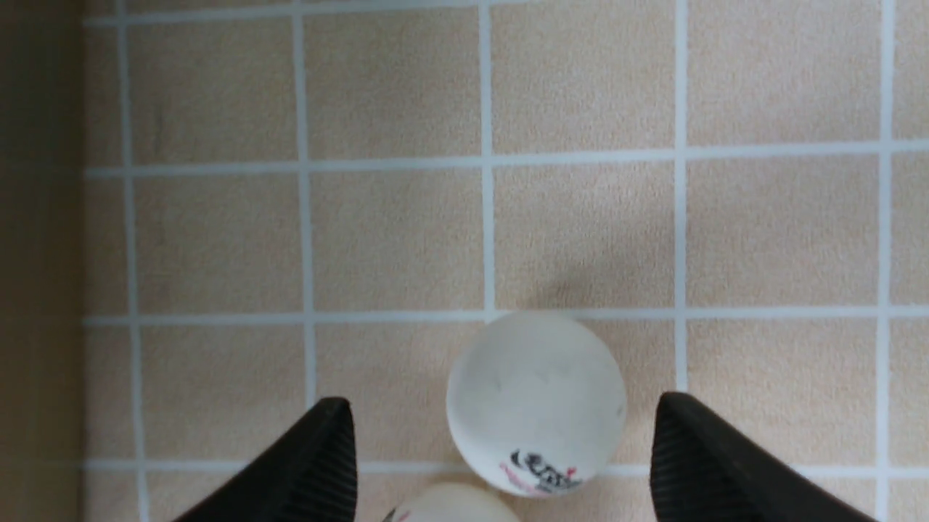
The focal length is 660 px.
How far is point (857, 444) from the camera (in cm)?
16.0
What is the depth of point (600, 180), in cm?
16.2
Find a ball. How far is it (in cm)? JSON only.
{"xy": [537, 388], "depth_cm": 12.9}
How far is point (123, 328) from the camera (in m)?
0.17
